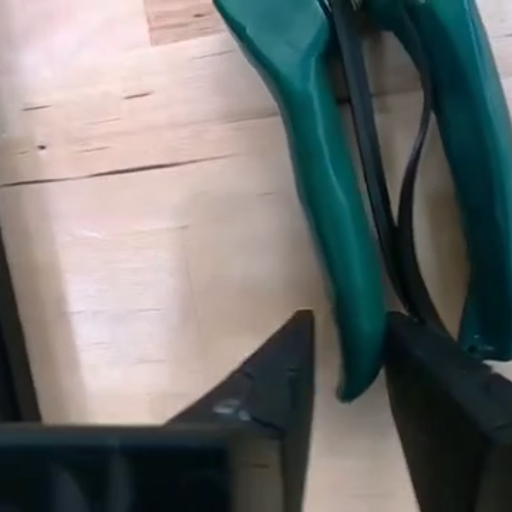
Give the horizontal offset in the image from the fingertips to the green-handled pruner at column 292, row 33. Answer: 13 millimetres to the left
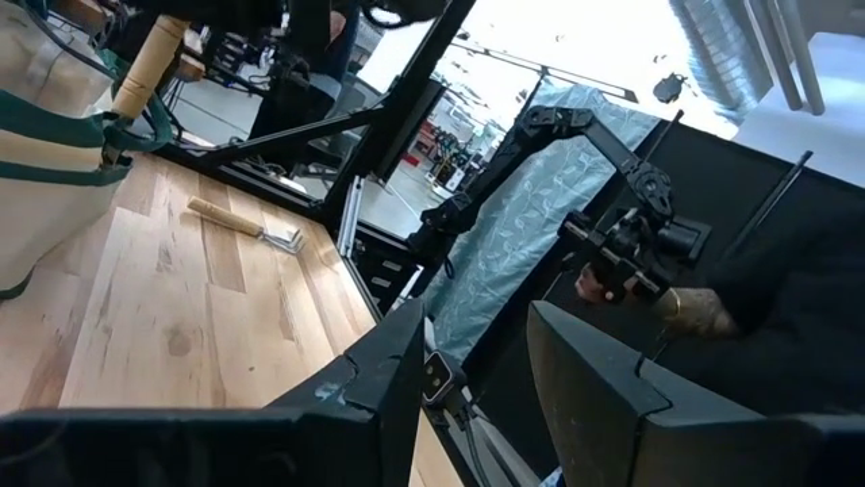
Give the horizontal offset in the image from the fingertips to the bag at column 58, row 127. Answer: 240 millimetres to the left
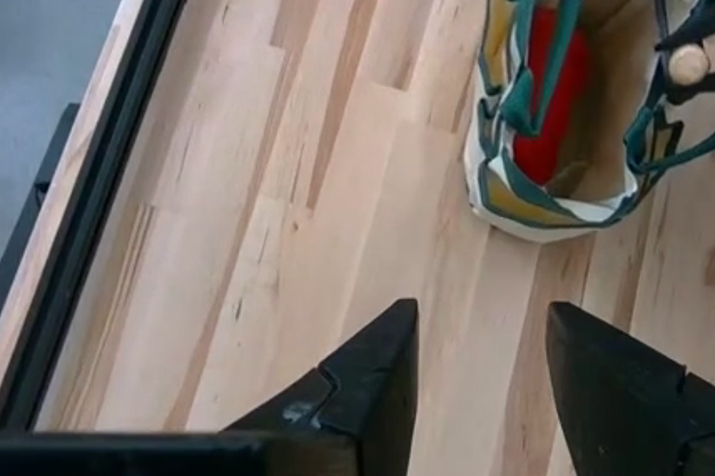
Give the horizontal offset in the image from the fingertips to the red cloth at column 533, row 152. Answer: 60 millimetres to the right
